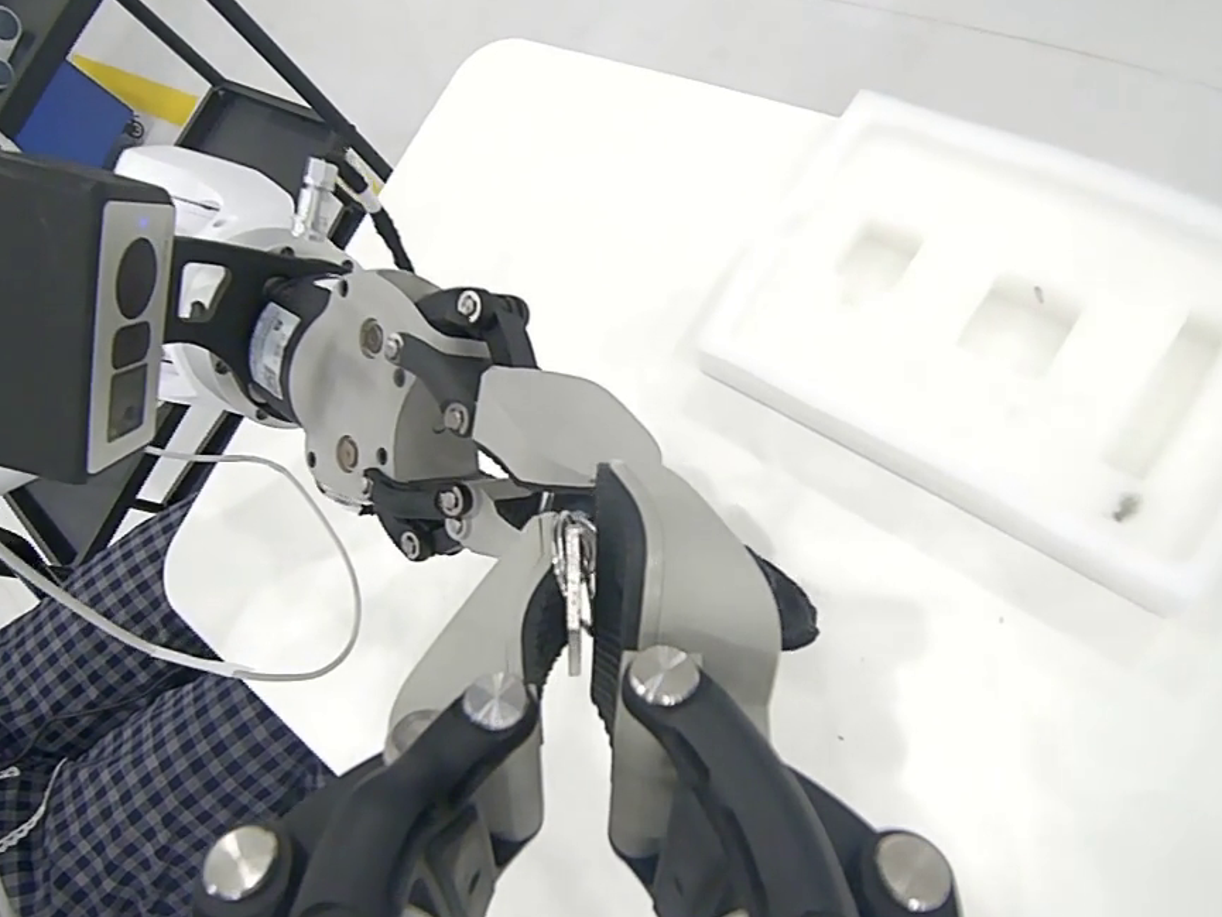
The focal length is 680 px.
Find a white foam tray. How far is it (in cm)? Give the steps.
Location: (1082, 352)
Edge pixels: (948, 499), (1113, 169)
Span in the image = √((1113 - 948)² + (499 - 169)²) = 369 px
Actual span ≈ 21.2 cm
Depth = focal length × actual span / span in the image = 680 × 21.2 / 369 = 39.1 cm
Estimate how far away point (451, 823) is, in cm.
7.8
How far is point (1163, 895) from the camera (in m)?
0.328
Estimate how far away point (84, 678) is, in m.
0.694
